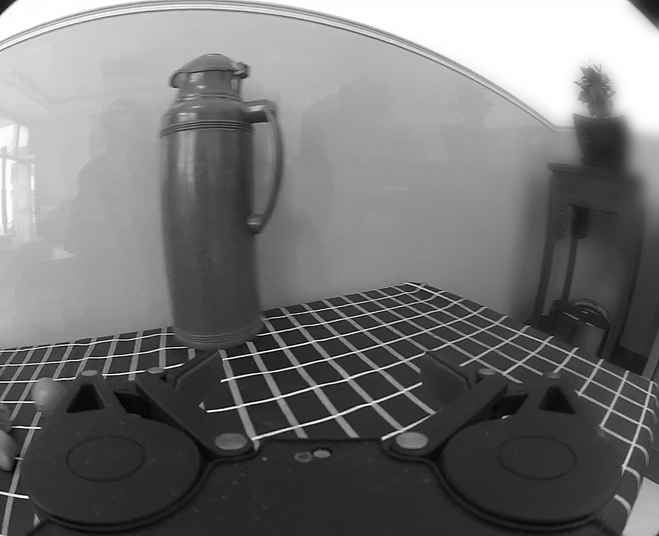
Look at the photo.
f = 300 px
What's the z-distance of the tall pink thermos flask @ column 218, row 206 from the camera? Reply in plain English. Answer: Close to 33.5 cm.
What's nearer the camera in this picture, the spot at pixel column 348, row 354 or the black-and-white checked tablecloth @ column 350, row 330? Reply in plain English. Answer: The spot at pixel column 348, row 354 is closer.
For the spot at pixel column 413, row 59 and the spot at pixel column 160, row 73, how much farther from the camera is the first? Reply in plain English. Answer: Roughly 18.9 cm farther from the camera.
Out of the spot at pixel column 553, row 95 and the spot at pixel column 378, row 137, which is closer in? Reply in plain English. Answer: It's the spot at pixel column 378, row 137.
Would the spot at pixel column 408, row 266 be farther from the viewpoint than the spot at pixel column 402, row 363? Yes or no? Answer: yes
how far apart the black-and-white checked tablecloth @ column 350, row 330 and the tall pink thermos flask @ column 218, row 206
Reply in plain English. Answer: My estimate is 23.7 cm.
